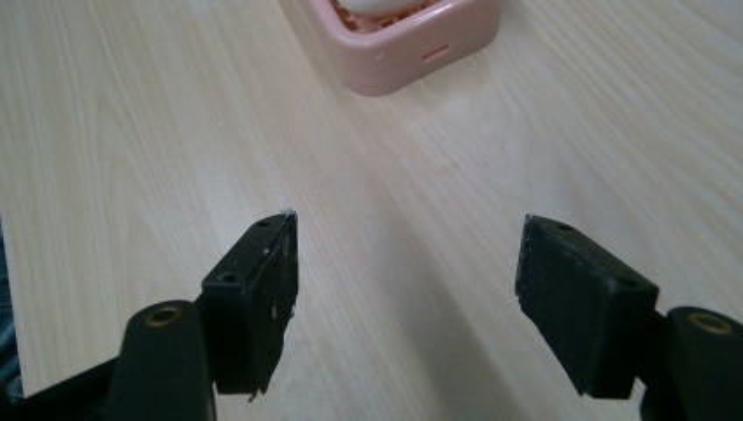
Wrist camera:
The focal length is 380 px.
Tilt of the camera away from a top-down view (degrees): 20
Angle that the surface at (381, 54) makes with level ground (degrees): 85
